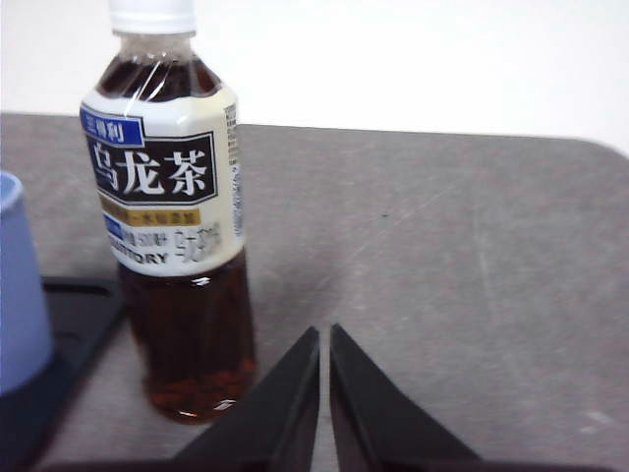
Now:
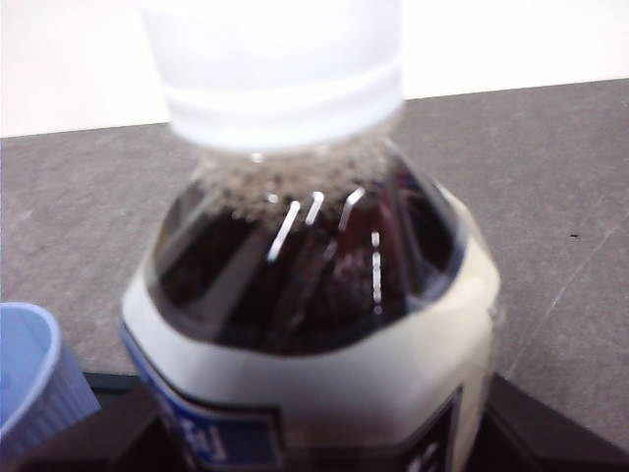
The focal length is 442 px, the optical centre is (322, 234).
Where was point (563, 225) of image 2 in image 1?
[379, 210]
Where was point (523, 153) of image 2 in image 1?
[365, 169]
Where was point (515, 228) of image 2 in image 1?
[348, 209]
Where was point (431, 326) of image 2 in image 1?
moved
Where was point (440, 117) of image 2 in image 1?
[314, 140]
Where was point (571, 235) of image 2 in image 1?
[382, 215]
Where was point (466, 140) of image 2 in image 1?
[329, 156]
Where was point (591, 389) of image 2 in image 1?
[369, 290]
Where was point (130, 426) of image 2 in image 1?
on the gripper
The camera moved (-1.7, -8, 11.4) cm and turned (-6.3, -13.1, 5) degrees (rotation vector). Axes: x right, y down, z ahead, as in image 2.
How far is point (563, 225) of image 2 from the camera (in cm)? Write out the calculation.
Match in image 1: (379, 210)
Lens distortion: small
Corrected for the turn = (379, 210) rotated by (6.3, 13.1, -5) degrees = (484, 148)
Disparity in x = 484 - 563 = -79 px
Pixels from centre = 484 - 322 = 162 px
Depth = (focal length · move right - pixels from centre · move ahead) / disparity = (442 · (-1.7) - 162 · 11.4) / (-79) = (-751.4 - 1846.8) / (-79) = -2598.2 / (-79) = 32.9 cm
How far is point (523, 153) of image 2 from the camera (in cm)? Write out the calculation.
Match in image 1: (365, 169)
Lens distortion: small
Corrected for the turn = (365, 169) rotated by (6.3, 13.1, -5) degrees = (465, 105)
Disparity in x = 465 - 523 = -58 px
Pixels from centre = 465 - 322 = 143 px
Depth = (focal length · move right - pixels from centre · move ahead) / disparity = (442 · (-1.7) - 143 · 11.4) / (-58) = (-751.4 - 1630.2) / (-58) = -2381.6 / (-58) = 41.1 cm
